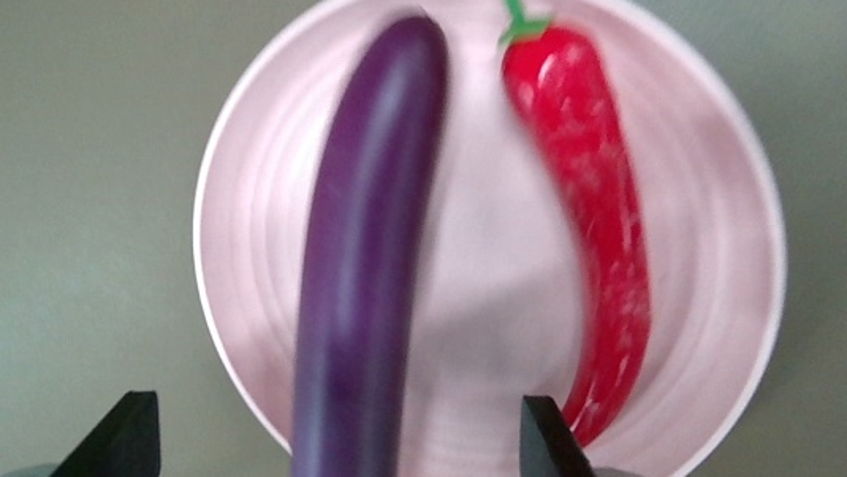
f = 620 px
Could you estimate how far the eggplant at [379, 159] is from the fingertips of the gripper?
2.8 in away.
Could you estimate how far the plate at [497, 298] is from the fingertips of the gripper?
3.2 in away.
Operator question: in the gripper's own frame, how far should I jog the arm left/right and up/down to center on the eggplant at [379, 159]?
Shift 0.4 in right and 2.5 in up.
